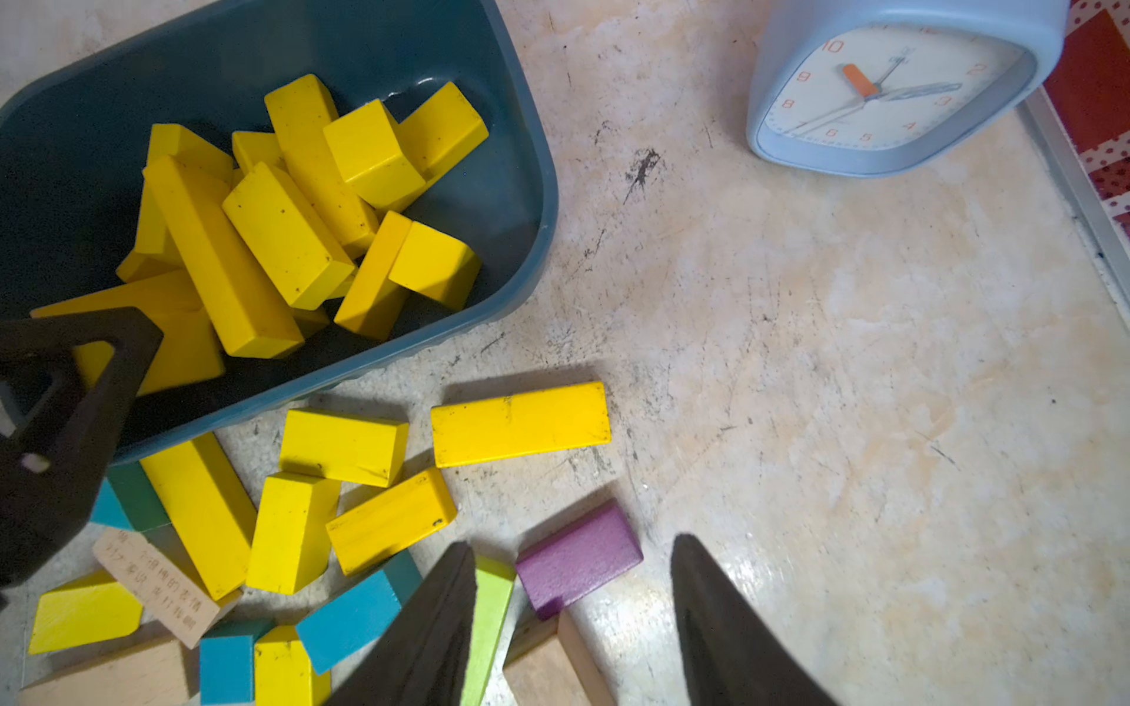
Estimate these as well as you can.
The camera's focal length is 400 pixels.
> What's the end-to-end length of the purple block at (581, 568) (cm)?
6.1 centimeters
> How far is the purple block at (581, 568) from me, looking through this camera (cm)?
19.4 centimeters
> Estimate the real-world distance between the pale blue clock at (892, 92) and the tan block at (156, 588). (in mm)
416 millimeters
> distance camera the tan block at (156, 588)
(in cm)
20.4 centimeters
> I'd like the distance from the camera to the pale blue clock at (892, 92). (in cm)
16.9 centimeters
